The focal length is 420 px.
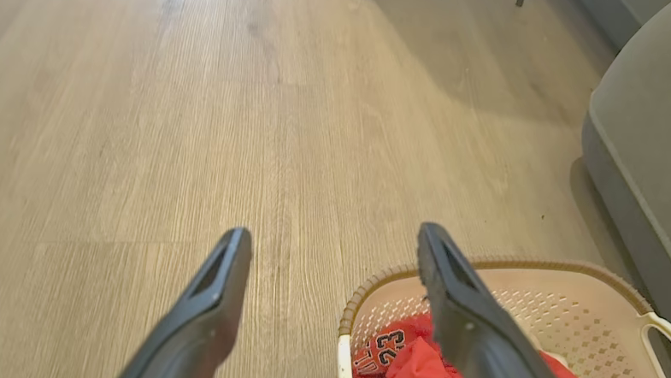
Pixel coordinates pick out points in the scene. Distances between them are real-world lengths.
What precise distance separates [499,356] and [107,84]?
0.76 meters

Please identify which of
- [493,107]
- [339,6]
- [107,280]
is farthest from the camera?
[339,6]

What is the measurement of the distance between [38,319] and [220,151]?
0.30m

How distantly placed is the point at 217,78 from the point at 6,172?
0.33 meters

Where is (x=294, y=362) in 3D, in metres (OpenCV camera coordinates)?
(-0.045, 0.188, 0.457)

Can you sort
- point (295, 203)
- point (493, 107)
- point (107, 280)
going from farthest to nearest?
point (493, 107) > point (295, 203) > point (107, 280)

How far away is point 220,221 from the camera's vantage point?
21.72 inches

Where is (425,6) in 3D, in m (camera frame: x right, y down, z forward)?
(0.204, -0.419, 0.939)

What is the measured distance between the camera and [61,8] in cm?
78.6

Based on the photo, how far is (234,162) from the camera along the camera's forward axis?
2.021 ft

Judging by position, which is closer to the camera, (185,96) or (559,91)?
(185,96)

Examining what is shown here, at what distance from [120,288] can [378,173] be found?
37.3 centimetres

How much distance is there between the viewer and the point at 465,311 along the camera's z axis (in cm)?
7.6

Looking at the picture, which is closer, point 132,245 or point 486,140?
point 132,245

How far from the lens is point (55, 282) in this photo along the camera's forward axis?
482mm

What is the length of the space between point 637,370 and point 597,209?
34.0cm

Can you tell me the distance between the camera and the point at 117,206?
1.809 feet

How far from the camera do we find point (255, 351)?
18.09 inches

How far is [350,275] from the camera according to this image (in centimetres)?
52.5

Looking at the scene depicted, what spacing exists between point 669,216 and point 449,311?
1.721 feet

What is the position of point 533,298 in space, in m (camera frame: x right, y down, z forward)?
(0.197, 0.108, 0.411)

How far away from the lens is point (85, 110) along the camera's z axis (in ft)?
2.11
